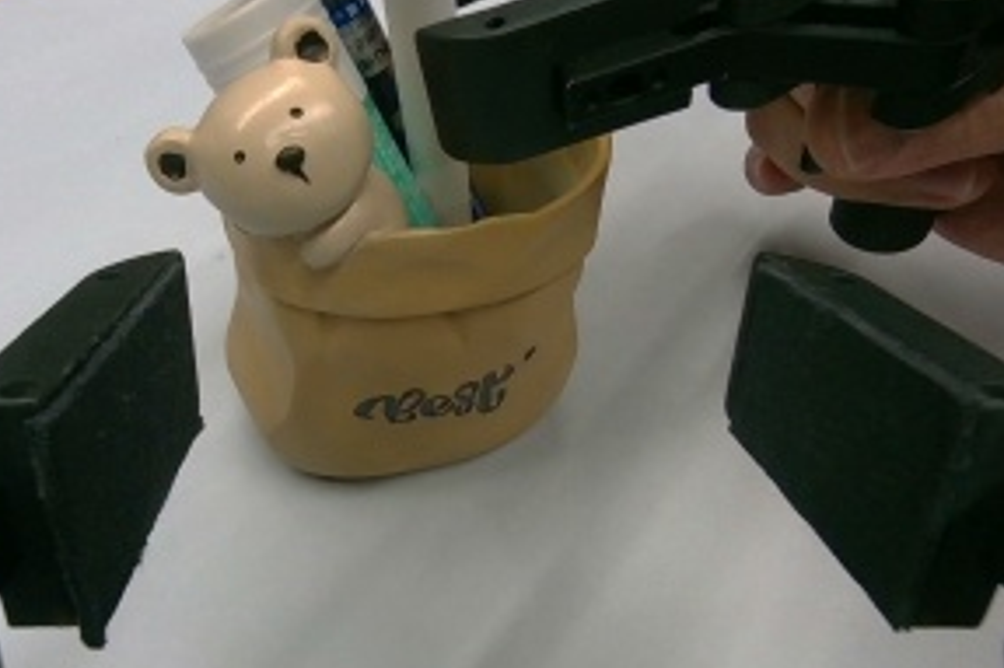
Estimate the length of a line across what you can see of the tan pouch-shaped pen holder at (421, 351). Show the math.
Real span ≈ 7.8 cm
Edge pixels: (234, 371), (570, 290)
Apparent span = √((570 − 234)² + (371 − 290)²) = 346 px
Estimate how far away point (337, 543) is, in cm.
17.6
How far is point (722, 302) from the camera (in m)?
0.224
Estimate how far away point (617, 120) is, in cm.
12.0
